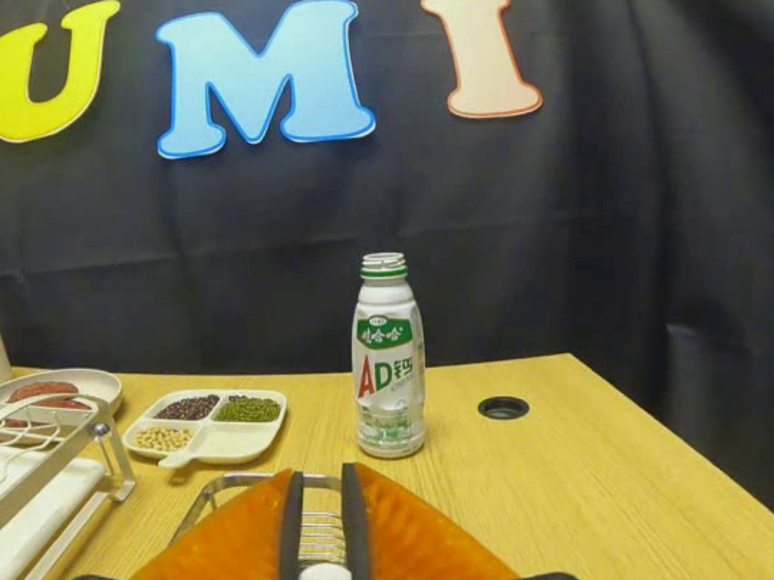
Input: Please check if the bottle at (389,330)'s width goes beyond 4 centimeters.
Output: yes
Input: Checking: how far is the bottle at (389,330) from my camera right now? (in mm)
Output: 357
